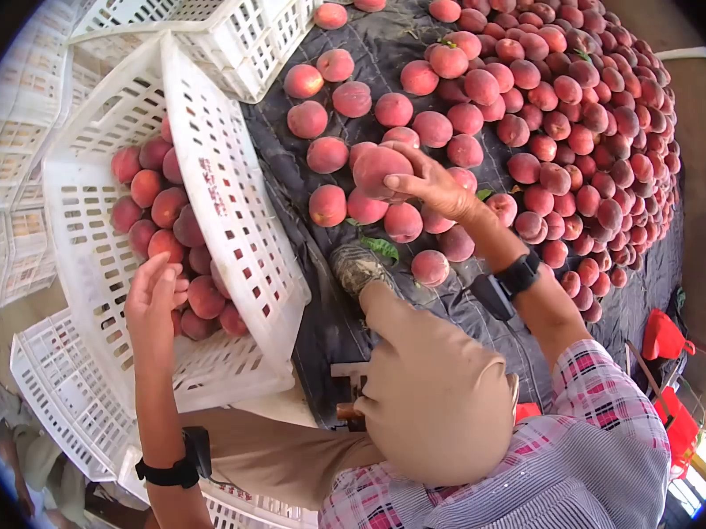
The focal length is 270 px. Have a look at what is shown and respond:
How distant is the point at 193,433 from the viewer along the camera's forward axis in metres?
0.24

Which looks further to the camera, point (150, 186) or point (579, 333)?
point (150, 186)

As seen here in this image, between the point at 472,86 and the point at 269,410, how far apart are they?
3.058 feet

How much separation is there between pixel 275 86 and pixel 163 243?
39.7cm

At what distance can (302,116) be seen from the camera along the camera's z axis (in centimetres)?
45.7

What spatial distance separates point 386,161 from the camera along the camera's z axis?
30.1 cm

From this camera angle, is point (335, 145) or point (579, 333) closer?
point (579, 333)

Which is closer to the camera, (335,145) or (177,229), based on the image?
(177,229)

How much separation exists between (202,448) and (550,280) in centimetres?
48.6

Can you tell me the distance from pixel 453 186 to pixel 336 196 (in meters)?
0.24

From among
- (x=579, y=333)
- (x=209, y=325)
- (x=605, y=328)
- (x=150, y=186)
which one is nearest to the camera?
(x=579, y=333)

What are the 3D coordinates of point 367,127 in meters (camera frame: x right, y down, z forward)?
(0.029, -0.295, 0.529)

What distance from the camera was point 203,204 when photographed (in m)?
0.25

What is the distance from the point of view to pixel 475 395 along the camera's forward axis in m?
0.14

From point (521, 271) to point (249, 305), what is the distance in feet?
1.06

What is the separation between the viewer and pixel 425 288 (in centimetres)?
58.7

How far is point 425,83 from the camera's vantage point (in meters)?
0.46

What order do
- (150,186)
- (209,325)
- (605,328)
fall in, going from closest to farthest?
(150,186), (209,325), (605,328)

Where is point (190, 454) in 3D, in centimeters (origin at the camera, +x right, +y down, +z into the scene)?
(-19.7, 22.5, 22.0)

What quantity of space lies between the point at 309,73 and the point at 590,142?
0.68 meters

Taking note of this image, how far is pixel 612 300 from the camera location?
655 millimetres

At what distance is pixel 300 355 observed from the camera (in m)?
0.57

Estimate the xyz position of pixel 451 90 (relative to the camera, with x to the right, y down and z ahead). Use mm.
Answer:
(210, -378, 466)
